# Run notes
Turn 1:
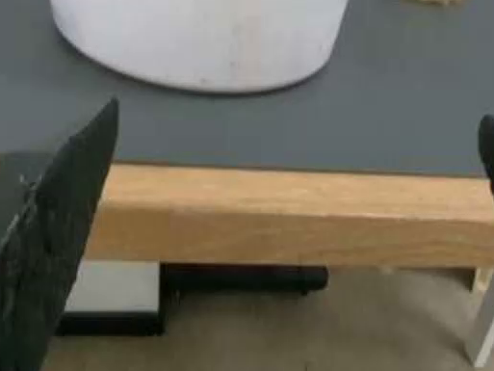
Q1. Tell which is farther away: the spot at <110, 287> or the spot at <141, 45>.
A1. It would be the spot at <110, 287>.

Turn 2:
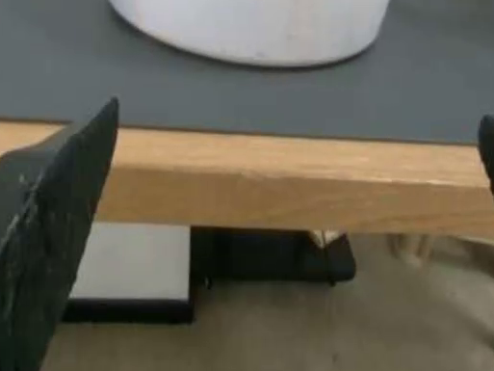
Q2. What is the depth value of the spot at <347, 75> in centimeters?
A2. It's 28.8 centimetres away.

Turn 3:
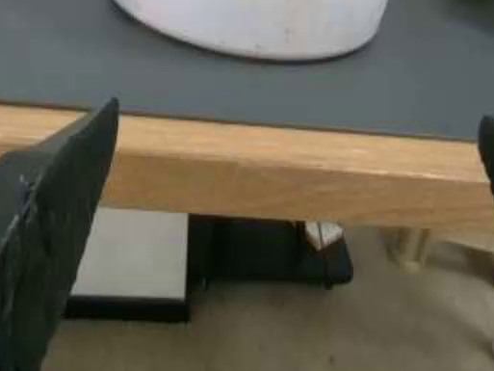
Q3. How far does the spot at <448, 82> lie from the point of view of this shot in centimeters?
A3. It's 29.8 centimetres away.

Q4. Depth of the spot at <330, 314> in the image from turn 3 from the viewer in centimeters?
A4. It's about 123.3 centimetres away.

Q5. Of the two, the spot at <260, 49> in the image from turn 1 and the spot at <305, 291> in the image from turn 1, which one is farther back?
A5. The spot at <305, 291> in the image from turn 1 is the more distant one.

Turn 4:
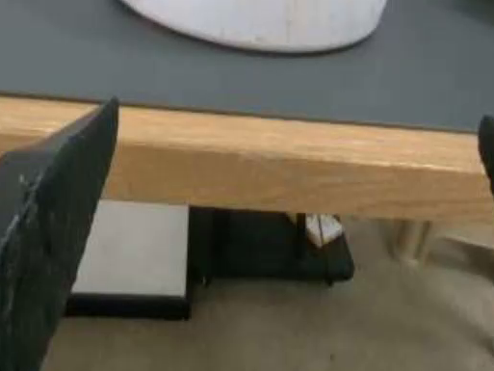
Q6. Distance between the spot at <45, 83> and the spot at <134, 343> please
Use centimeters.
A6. ~93.4 centimetres

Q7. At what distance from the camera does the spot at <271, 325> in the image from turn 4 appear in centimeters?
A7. About 117.6 centimetres.

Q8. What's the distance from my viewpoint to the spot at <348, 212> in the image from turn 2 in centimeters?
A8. About 23.4 centimetres from the camera.

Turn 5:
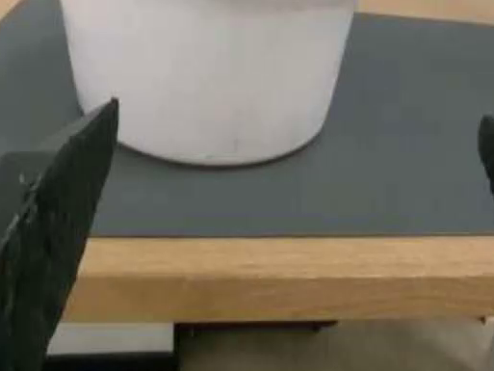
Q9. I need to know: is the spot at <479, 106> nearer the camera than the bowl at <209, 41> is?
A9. nope

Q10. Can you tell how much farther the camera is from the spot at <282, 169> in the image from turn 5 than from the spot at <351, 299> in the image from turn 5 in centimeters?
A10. 5.2 centimetres farther.

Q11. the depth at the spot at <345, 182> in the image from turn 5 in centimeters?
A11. Its depth is about 31.9 centimetres.

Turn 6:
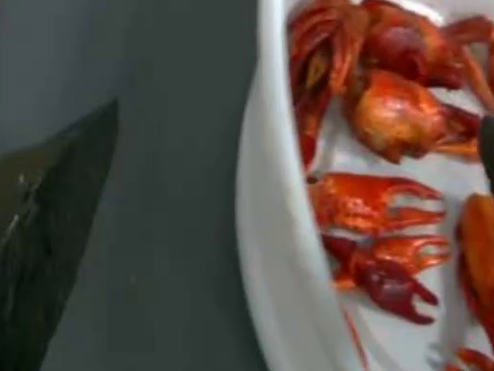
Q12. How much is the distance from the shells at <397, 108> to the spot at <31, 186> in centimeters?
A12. 14.6 centimetres or so.

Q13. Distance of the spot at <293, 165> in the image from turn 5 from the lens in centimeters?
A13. Roughly 32.8 centimetres.

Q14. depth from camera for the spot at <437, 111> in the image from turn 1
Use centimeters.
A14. 30.7 centimetres.

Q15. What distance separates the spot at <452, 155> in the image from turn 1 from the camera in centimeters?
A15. Estimated at 27.0 centimetres.

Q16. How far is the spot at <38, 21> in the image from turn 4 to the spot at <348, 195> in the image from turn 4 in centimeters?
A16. Just about 18.9 centimetres.

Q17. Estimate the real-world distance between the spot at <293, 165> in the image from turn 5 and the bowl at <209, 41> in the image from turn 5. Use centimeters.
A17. It's about 9.7 centimetres.

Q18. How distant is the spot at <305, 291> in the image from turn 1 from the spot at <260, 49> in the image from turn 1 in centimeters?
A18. I'd say 108.4 centimetres.

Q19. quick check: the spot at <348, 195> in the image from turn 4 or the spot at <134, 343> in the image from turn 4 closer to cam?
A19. The spot at <348, 195> in the image from turn 4 is closest.

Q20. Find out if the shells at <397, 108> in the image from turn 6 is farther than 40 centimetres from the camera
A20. nope

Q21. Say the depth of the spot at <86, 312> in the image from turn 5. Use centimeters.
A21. It's roughly 24.6 centimetres from the lens.

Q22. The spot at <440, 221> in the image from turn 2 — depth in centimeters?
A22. Estimated at 24.0 centimetres.

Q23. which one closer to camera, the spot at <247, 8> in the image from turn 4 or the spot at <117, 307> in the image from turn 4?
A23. The spot at <247, 8> in the image from turn 4, I think.

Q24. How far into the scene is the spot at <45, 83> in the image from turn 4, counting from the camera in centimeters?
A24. The camera is 22.3 centimetres from the spot at <45, 83> in the image from turn 4.

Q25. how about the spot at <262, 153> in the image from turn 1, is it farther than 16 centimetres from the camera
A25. yep

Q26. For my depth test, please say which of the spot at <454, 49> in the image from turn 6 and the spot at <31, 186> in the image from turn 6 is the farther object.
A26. It would be the spot at <454, 49> in the image from turn 6.

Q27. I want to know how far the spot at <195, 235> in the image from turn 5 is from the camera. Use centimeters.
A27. Somewhere near 26.7 centimetres.

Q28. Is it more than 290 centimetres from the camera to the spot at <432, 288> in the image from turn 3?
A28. nope

